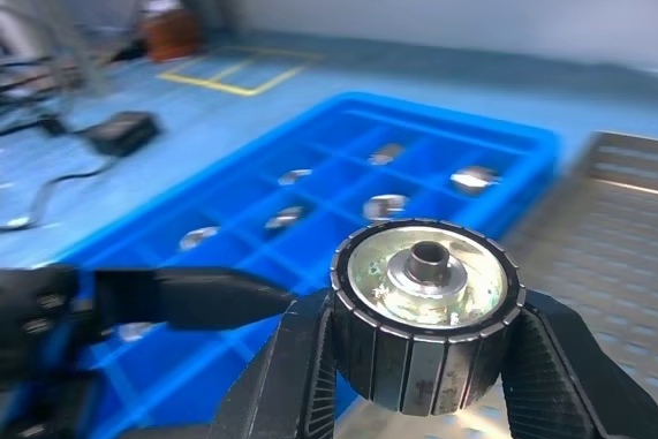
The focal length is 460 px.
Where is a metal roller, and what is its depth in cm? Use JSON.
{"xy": [420, 312], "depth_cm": 7.9}
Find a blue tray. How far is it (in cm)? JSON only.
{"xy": [345, 121], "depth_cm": 46.5}
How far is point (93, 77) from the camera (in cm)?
90.0
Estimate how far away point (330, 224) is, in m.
0.35
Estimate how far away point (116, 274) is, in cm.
15.7
